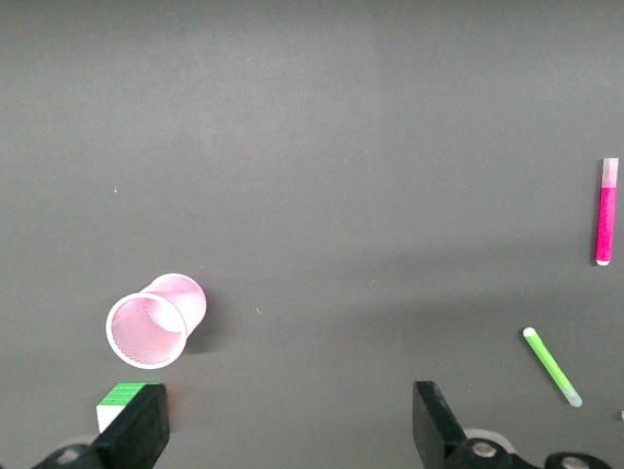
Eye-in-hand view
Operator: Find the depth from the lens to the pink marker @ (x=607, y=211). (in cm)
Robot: 51 centimeters
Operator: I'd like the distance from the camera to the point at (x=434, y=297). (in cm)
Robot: 55 centimeters
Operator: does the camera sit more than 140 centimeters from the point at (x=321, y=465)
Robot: No
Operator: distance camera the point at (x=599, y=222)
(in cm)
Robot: 52 centimeters
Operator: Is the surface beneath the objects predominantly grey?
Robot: Yes, it is.
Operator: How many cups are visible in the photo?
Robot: There is one cup visible.
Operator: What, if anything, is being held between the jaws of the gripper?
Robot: Nothing.
